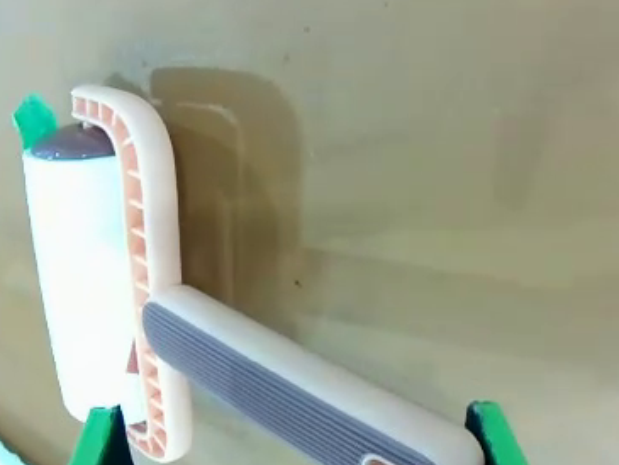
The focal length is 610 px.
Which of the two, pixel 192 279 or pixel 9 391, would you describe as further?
pixel 9 391

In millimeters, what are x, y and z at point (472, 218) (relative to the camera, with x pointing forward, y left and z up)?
(174, -47, 4)

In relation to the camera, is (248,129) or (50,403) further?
(50,403)

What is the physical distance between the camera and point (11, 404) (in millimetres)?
327

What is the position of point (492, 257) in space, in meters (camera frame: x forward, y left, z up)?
(0.176, -0.054, -0.007)

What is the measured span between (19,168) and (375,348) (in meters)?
0.18

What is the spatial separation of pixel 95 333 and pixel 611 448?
0.581 ft

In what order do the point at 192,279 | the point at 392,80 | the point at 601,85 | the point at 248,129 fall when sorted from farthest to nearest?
the point at 192,279 → the point at 248,129 → the point at 392,80 → the point at 601,85

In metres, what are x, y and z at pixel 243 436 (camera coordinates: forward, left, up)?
(0.258, 0.029, -0.089)

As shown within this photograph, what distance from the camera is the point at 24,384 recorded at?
12.26 inches

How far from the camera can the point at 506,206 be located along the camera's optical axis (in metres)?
0.17

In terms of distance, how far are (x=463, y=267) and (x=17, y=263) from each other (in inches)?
8.36

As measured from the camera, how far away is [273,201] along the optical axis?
0.20 metres

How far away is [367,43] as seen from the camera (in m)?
0.17

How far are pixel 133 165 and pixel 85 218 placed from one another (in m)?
0.03

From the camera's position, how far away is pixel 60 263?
0.19 meters

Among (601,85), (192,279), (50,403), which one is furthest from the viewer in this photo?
(50,403)

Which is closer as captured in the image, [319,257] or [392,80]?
[392,80]

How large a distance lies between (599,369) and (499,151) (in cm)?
7.5

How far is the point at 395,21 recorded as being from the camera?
16.5cm

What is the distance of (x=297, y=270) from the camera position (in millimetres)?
206

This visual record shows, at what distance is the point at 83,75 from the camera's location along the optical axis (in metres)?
0.22

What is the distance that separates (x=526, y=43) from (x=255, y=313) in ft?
0.43
